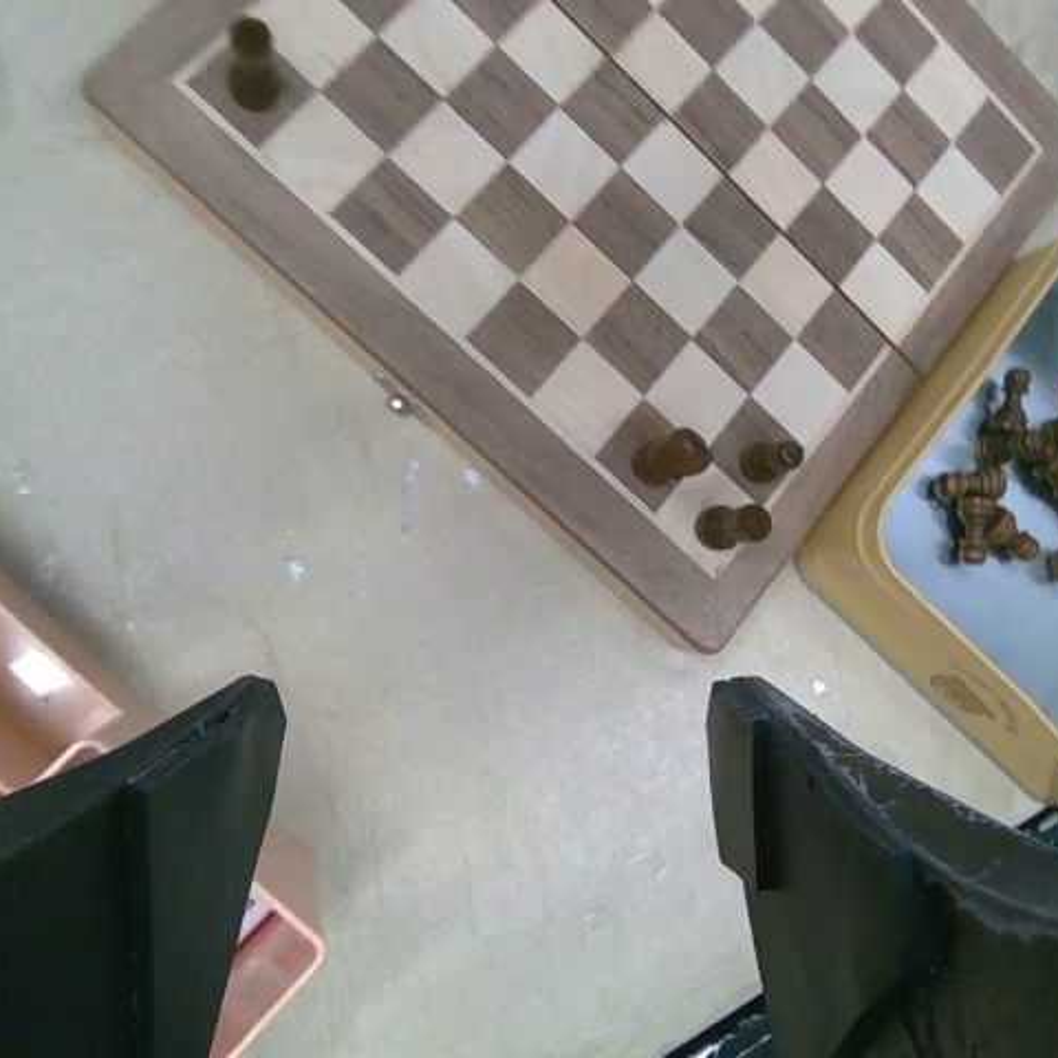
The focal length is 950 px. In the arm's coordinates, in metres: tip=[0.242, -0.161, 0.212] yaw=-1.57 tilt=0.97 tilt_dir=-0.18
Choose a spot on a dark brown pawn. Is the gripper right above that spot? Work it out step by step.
Dark brown pawn: pixel (732, 527)
Where the gripper would land: (385, 670)
Offset right in the picture ≈ 0.112 m
Offset up in the picture ≈ 0.050 m
Picture right, in the arm's axes = (cos(yaw), sin(yaw)) = (cos(-1.57), sin(-1.57)) = (0.001, -1.000)
Picture up, in the arm's axes = (-sin(yaw), cos(yaw)) = (1.000, 0.001)
Move = offset right · picture right + offset up · picture up = 0.112 · (0.001, -1.000) + 0.050 · (1.000, 0.001) = (0.050, -0.112) m
Goal = tip + move = (0.242, -0.161) + (0.050, -0.112) = (0.292, -0.273) m
Length of the move = √(0.050² + (-0.112)²) = 0.123 m
Lined up (within 0.02 m)? 0.123 ≥ 0.02, so no
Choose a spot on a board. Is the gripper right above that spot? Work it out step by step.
Board: pixel (649, 219)
Where the gripper would land: (385, 670)
Offset right in the picture ≈ 0.088 m
Offset up in the picture ≈ 0.166 m
Picture right, in the arm's axes = (cos(yaw), sin(yaw)) = (cos(-1.57), sin(-1.57)) = (0.001, -1.000)
Picture up, in the arm's axes = (-sin(yaw), cos(yaw)) = (1.000, 0.001)
Move = offset right · picture right + offset up · picture up = 0.088 · (0.001, -1.000) + 0.166 · (1.000, 0.001) = (0.166, -0.088) m
Goal = tip + move = (0.242, -0.161) + (0.166, -0.088) = (0.408, -0.249) m
Length of the move = √(0.166² + (-0.088)²) = 0.188 m
Lined up (within 0.02 m)? 0.188 ≥ 0.02, so no
